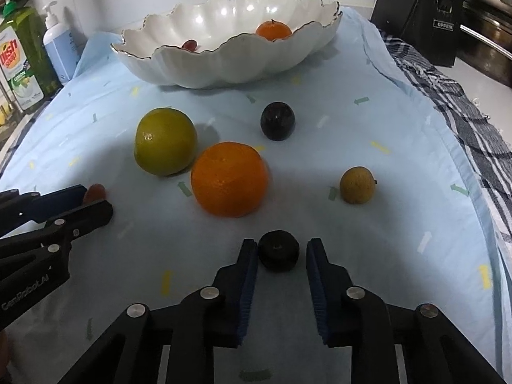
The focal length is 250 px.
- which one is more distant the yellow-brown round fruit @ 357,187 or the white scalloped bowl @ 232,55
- The white scalloped bowl, it's more distant.
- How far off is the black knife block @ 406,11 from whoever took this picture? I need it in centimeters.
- It's roughly 27.5 cm from the lens.
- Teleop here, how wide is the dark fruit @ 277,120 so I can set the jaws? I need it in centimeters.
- Around 2.5 cm, I'd say.
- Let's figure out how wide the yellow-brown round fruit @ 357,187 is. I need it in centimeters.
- Around 2.2 cm, I'd say.
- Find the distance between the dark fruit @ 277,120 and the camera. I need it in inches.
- I'd estimate 7.0 in.
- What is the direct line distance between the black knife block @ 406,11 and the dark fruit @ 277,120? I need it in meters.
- Somewhere around 0.298 m.
